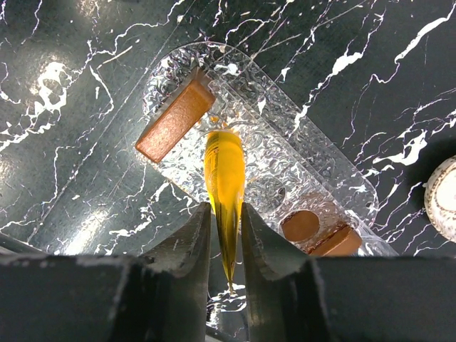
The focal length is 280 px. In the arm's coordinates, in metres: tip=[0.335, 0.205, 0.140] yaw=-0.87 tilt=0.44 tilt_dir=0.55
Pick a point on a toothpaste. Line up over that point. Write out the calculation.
Toothpaste: pixel (224, 167)
Spot straight below the gripper: (227, 210)
Gap right in the image ≈ 0.001 m
Gap up in the image ≈ 0.018 m
Image right, in the arm's axes = (cos(yaw), sin(yaw)) = (cos(-0.87), sin(-0.87)) = (0.645, -0.764)
Image up, in the arm's axes = (-sin(yaw), cos(yaw)) = (0.764, 0.645)
Move = gap right * image right + gap up * image up = 0.001 * (0.645, -0.764) + 0.018 * (0.764, 0.645) = (0.014, 0.011) m
Goal = tip + move = (0.335, 0.205) + (0.014, 0.011) = (0.349, 0.216) m
Distance to move = sqrt(0.014^2 + 0.011^2) = 0.018 m
Lined up to begin with (within 0.02 m)? 0.018 < 0.02, so yes
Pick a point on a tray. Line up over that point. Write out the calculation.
Tray: pixel (281, 117)
Spot straight below the gripper: (227, 210)
Gap right in the image ≈ 0.060 m
Gap up in the image ≈ 0.018 m
Image right, in the arm's axes = (cos(yaw), sin(yaw)) = (cos(-0.87), sin(-0.87)) = (0.645, -0.764)
Image up, in the arm's axes = (-sin(yaw), cos(yaw)) = (0.764, 0.645)
Move = gap right * image right + gap up * image up = 0.060 * (0.645, -0.764) + 0.018 * (0.764, 0.645) = (0.052, -0.034) m
Goal = tip + move = (0.335, 0.205) + (0.052, -0.034) = (0.387, 0.171) m
Distance to move = sqrt(0.052^2 + (-0.034)^2) = 0.062 m
Lined up to begin with (within 0.02 m)? 0.062 >= 0.02, so no
